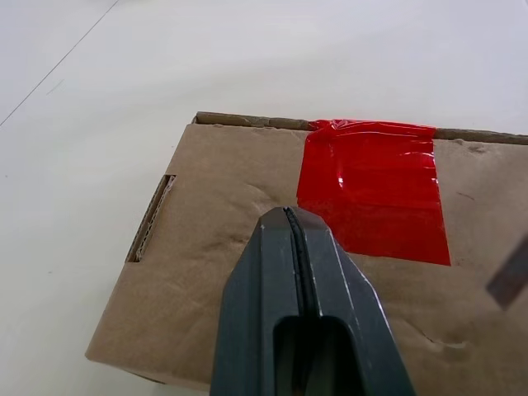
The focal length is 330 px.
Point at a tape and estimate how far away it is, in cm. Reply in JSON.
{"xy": [376, 189], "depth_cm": 10.9}
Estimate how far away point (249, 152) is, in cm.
12.4
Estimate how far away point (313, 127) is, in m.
0.13
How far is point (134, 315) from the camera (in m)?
0.09
